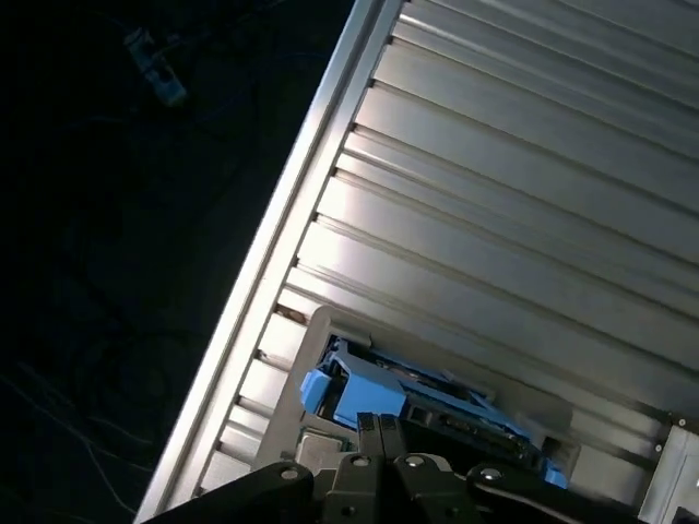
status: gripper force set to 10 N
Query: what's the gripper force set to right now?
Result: the gripper force is set to 10 N.
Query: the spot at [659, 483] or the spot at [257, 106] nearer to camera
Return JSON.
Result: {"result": "spot at [659, 483]"}
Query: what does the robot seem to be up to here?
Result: handling a blue and black part
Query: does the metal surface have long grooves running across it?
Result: yes, the metal surface has long parallel grooves.
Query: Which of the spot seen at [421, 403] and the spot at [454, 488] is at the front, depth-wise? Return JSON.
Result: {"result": "spot at [454, 488]"}
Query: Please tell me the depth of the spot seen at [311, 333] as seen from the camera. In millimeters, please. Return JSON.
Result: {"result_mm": 337}
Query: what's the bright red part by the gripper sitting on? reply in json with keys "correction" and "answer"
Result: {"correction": "the part by the gripper is blue, not red", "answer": "it's sitting on a grey piece on the grooved metal surface"}
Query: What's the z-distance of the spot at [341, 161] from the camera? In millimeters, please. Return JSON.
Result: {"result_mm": 349}
